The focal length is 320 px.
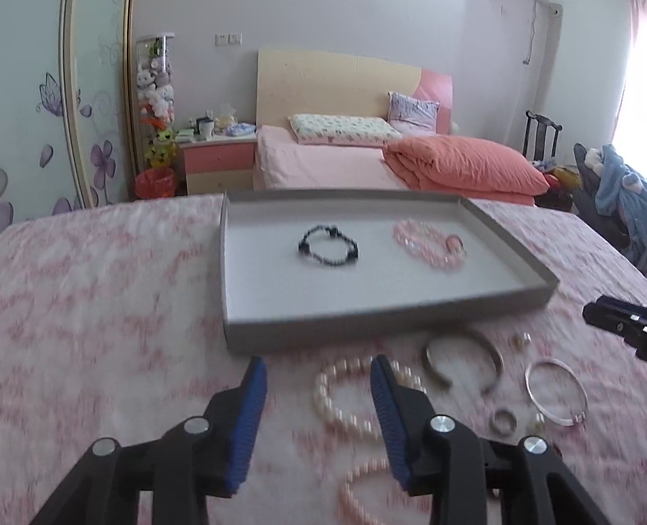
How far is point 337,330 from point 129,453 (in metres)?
0.159

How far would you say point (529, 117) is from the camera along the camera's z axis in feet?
6.510

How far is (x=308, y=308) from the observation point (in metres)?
0.251

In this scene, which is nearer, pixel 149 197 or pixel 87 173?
pixel 87 173

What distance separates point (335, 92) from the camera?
6.437 feet

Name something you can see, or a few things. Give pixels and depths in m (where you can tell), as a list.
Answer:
- orange quilt (467, 164): 1.169 m
- thin silver bangle (555, 393)
- nightstand (217, 159): 1.767 m
- bed (321, 167): 1.421 m
- open metal cuff (464, 364): 0.216 m
- round table (61, 338): 0.189 m

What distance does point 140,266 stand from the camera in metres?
0.275

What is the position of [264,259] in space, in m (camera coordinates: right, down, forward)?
(-0.056, -0.004, 0.298)

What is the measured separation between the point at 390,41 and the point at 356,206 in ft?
7.154

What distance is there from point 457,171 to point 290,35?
4.843 ft

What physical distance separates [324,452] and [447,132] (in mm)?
2555

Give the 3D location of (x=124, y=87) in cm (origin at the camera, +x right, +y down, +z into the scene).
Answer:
(-124.5, -114.5, 151.7)

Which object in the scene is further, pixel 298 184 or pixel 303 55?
pixel 303 55

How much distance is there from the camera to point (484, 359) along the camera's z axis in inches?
8.72

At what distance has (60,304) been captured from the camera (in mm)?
217

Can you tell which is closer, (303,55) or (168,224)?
(168,224)

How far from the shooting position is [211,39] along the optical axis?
160.3cm

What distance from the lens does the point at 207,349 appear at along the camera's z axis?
207 millimetres
